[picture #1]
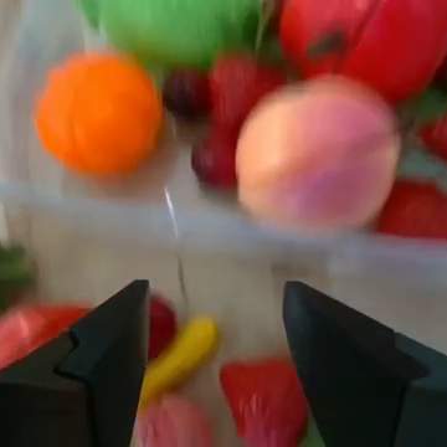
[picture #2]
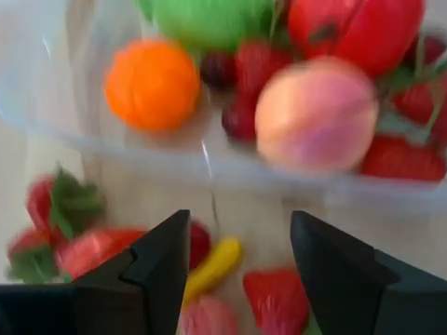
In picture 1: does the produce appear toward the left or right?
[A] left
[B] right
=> [A]
